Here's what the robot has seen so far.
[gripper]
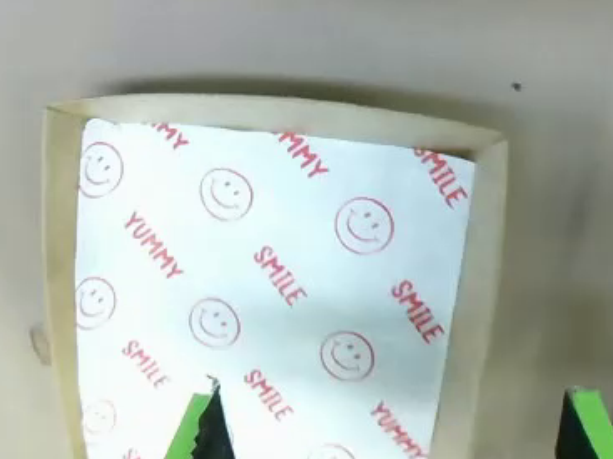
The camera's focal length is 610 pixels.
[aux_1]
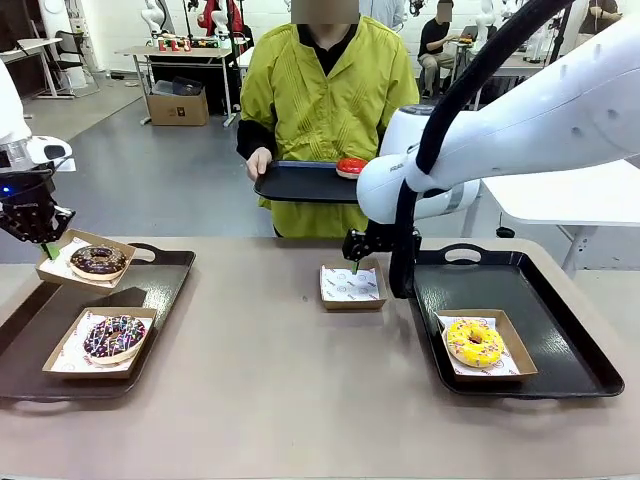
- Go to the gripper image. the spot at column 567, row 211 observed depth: 16.7 centimetres
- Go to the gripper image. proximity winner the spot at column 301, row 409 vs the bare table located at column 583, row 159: The bare table located at column 583, row 159
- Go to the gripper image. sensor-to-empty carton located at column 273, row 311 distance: 19.2 centimetres
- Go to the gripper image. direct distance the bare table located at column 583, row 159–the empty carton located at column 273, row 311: 10.7 centimetres
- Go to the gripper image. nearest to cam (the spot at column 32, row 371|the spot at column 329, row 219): The spot at column 329, row 219
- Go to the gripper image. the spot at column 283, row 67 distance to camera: 17.8 centimetres
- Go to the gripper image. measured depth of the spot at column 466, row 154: 16.7 centimetres
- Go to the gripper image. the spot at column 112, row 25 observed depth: 18.9 centimetres
